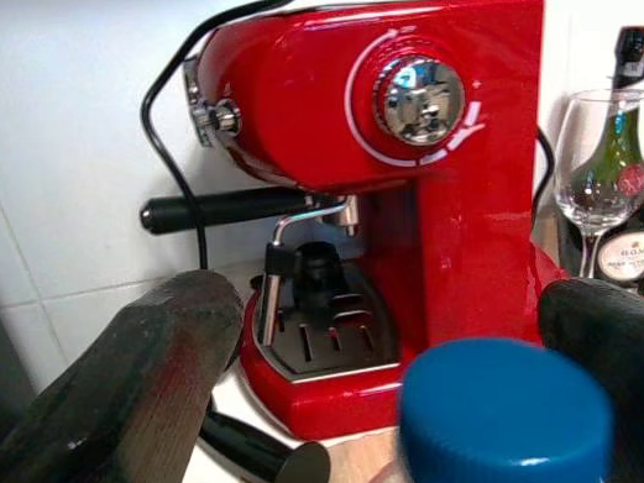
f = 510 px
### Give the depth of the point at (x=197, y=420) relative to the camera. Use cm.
Approximately 8.3 cm

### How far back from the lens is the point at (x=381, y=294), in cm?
Approximately 45.4 cm

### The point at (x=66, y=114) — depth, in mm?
Approximately 462 mm

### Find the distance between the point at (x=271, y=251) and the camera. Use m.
Approximately 0.349 m

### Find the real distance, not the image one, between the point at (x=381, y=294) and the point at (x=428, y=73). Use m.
Approximately 0.234 m

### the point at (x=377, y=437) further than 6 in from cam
Yes

